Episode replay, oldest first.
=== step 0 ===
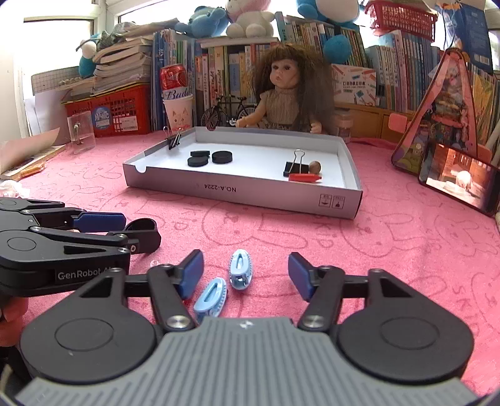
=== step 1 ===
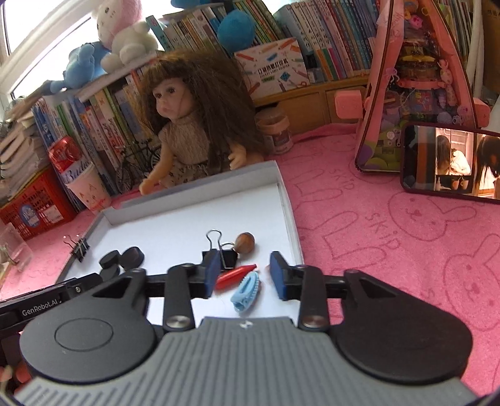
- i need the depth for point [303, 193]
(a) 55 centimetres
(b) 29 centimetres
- b
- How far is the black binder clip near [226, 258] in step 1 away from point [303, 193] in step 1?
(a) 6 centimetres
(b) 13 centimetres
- b
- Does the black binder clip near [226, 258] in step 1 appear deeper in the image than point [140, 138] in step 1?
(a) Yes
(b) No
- b
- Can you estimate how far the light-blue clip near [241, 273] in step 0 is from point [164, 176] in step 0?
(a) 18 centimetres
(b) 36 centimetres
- a
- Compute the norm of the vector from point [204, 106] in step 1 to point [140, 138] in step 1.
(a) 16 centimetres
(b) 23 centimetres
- b
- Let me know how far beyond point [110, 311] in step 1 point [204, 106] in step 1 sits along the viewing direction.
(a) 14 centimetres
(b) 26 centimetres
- b
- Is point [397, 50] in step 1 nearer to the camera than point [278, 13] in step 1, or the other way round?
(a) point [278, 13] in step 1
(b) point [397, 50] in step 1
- b
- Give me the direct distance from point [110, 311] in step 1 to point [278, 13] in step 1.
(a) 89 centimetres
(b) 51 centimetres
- b
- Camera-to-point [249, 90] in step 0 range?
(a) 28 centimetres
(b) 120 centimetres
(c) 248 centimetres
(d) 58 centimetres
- d
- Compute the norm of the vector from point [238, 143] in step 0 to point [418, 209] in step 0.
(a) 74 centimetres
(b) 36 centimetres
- b
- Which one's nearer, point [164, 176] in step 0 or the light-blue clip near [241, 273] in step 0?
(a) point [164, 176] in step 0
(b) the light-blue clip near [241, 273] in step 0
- b
